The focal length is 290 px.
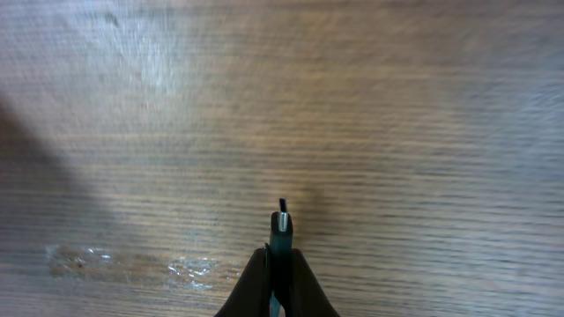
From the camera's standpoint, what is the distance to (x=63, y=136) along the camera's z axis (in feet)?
0.337

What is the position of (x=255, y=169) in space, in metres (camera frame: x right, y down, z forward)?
(-0.008, 0.004, 0.100)

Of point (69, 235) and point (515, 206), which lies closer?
point (515, 206)

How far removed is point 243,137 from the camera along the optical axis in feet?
0.317

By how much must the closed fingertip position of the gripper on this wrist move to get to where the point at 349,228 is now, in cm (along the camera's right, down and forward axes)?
(2.6, -0.9, 0.9)

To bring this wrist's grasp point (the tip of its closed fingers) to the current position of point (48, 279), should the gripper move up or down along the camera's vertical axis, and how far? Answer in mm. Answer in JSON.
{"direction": "down", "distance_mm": 20}

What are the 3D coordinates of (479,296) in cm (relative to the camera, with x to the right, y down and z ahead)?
(7.7, 5.3, 10.8)

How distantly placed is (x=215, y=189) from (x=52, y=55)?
0.070 metres

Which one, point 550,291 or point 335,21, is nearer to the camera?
point 335,21

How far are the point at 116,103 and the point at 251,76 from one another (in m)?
0.048

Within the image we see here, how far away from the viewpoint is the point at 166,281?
0.120m

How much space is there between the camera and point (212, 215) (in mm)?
108

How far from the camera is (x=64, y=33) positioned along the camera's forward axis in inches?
3.58

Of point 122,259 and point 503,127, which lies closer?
point 503,127

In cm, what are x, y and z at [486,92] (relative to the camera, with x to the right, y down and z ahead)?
(6.2, -2.0, 8.5)

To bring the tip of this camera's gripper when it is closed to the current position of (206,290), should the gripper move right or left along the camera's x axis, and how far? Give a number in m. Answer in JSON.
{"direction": "left", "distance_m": 0.030}

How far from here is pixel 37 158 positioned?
107 mm

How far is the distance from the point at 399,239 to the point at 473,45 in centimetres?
6.7

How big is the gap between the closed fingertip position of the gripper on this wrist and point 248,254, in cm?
2.1

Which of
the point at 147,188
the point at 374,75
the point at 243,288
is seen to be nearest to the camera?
the point at 243,288

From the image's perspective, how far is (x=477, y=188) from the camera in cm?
9.5

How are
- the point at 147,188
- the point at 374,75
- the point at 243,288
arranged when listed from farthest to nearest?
the point at 147,188 → the point at 374,75 → the point at 243,288

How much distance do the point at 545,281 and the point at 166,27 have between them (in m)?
0.158

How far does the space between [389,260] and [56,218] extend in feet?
0.437

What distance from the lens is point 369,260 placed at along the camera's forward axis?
0.108 m

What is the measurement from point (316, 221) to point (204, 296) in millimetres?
60

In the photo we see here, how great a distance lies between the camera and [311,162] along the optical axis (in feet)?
0.319
